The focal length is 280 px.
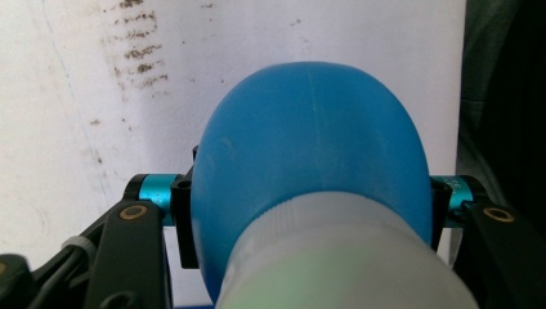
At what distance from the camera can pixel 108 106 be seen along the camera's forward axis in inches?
8.55

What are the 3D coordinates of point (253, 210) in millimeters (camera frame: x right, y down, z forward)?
(-6, 16, 78)

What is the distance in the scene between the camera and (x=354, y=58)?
209 millimetres

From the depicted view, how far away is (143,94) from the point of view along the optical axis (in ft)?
0.705

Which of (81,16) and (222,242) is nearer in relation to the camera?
(222,242)

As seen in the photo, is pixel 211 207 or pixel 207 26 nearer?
pixel 211 207

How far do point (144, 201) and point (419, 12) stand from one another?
8.61 inches

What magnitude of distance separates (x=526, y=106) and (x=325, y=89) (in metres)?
0.300

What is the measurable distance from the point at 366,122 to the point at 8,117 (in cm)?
27.3

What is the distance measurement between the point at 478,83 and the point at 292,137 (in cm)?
33.4

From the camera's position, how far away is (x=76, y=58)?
0.208 meters

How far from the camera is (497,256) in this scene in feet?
0.223

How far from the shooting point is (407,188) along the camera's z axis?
8.5 centimetres

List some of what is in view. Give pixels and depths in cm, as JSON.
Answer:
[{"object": "blue bottle", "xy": [316, 155], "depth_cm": 8.0}]

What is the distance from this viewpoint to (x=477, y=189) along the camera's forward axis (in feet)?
0.331

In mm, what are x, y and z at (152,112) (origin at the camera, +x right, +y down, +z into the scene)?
(-95, -33, 219)

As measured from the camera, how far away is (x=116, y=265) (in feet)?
0.205

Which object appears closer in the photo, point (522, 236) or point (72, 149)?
point (522, 236)
